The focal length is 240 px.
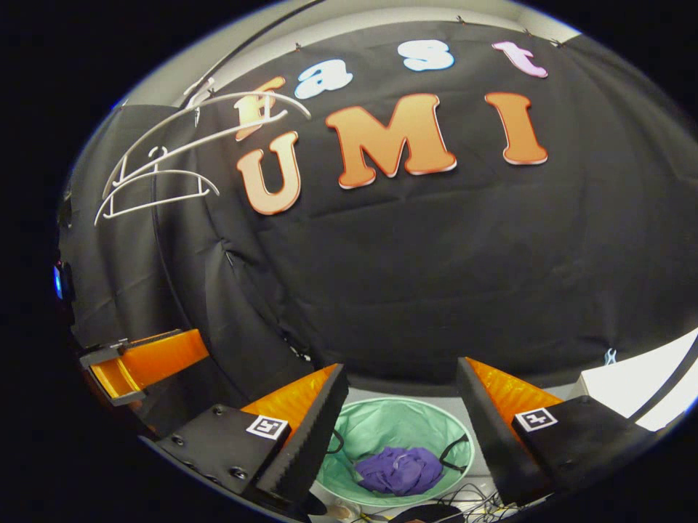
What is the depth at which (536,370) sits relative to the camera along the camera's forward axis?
25.61 inches

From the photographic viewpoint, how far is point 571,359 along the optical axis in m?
0.565

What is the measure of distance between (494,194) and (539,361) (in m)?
0.799

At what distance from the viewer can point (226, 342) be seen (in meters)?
0.861

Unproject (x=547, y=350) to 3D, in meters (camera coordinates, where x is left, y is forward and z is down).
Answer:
(-0.772, 0.611, 0.414)

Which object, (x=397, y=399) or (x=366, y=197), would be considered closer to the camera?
(x=397, y=399)

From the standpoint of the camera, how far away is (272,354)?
0.968 metres

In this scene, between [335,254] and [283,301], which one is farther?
[283,301]

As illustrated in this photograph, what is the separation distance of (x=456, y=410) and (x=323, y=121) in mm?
1473

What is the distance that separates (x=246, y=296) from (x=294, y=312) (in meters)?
0.226

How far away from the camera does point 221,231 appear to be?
0.872 metres

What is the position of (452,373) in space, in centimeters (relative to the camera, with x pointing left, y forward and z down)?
(-41.4, 80.3, 53.9)

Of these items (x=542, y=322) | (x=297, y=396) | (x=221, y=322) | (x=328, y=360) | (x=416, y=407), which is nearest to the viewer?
(x=297, y=396)

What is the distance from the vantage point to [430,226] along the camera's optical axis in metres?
0.659

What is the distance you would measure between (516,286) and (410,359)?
533 mm

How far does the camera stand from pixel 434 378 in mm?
848

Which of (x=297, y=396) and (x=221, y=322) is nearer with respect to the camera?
(x=297, y=396)

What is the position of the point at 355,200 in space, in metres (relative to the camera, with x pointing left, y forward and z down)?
(-0.014, 0.714, -0.220)

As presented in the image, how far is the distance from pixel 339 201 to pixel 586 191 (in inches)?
33.12

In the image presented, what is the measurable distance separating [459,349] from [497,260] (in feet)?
1.385

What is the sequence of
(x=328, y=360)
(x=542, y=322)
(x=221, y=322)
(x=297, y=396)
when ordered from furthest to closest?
(x=328, y=360) > (x=221, y=322) > (x=542, y=322) > (x=297, y=396)

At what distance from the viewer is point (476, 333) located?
0.709 metres

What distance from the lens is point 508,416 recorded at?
2.31 inches
